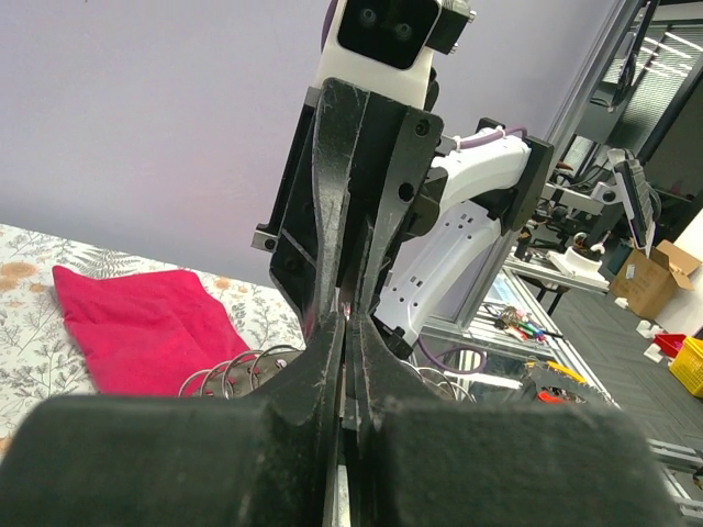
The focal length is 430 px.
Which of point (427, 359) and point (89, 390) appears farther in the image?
point (427, 359)

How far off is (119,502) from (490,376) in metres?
0.822

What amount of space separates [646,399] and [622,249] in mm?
2084

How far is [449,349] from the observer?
2.756 ft

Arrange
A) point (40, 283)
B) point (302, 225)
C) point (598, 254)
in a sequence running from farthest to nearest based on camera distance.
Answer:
1. point (598, 254)
2. point (40, 283)
3. point (302, 225)

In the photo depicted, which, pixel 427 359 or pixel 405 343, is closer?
pixel 405 343

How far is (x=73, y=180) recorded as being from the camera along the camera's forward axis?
0.749 m

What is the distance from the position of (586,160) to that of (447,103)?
16.806 feet

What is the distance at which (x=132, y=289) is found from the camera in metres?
0.655

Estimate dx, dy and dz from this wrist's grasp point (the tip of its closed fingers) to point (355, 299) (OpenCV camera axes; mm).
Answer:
(4, -7, 19)

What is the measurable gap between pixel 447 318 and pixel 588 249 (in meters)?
0.739

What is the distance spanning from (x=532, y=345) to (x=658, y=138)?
13.084ft

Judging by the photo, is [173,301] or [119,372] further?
[173,301]

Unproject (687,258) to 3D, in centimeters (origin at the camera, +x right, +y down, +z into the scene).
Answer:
(285.2, -9.3, 361.5)

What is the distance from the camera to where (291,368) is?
0.094m

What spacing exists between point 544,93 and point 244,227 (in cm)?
58.0

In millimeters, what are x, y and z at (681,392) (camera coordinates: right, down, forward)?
(2287, 861, 2947)

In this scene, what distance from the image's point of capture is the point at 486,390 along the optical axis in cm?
74.6

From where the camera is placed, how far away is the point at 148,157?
2.419ft

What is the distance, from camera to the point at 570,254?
140.4cm

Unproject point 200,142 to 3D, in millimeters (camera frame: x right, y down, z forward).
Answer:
(-264, -218, 730)

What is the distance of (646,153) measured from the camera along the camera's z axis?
155.02 inches

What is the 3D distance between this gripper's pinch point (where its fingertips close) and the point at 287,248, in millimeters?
81

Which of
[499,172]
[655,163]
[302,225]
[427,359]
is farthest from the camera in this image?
[655,163]

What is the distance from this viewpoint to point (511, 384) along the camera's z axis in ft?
2.564

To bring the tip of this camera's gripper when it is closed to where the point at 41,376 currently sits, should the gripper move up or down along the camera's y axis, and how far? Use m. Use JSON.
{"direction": "down", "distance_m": 0.106}

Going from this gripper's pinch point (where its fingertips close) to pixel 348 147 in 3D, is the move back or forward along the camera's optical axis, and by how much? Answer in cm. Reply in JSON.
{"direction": "forward", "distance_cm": 4.4}
